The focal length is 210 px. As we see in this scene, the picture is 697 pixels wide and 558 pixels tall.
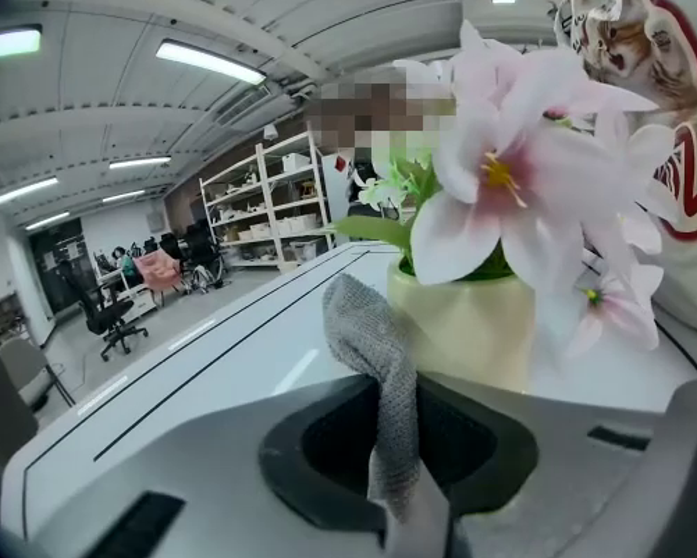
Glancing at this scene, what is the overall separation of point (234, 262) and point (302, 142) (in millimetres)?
2810

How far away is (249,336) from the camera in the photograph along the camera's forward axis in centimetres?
25.5

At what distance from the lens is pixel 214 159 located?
408.3 cm

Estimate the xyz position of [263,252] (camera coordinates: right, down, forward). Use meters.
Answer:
(-1.649, -0.497, 4.025)

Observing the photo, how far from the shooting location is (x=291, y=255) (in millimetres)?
3408

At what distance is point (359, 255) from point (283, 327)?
289 millimetres

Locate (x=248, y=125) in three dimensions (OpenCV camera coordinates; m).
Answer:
(-1.920, -2.704, 3.207)

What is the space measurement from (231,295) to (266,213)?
1527 mm

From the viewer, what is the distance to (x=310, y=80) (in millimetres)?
2285

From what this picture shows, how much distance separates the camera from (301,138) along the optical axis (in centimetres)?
249.1

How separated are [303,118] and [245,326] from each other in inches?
150.34

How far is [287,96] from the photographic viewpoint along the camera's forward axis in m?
2.498

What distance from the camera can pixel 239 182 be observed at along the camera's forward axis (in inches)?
145.08

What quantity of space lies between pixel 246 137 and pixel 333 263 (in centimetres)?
455.0

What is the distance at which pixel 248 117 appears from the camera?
9.593ft

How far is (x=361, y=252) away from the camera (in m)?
0.524

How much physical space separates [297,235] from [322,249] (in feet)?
1.614

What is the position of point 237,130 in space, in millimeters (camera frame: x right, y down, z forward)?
(-2186, -2706, 3298)
